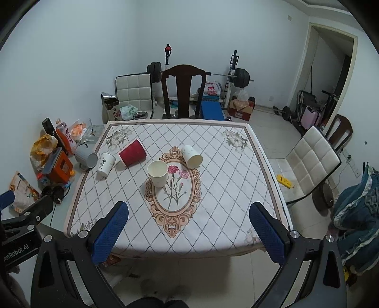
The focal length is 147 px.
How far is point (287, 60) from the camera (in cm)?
180.7
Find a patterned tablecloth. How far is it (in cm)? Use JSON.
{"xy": [225, 189], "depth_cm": 57.2}
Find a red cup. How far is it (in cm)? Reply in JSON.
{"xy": [132, 155], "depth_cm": 59.3}
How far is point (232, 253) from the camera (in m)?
0.438
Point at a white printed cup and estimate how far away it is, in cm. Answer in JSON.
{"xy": [106, 167], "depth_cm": 55.6}
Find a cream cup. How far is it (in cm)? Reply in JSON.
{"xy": [158, 173], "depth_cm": 50.9}
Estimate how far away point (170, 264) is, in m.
0.935
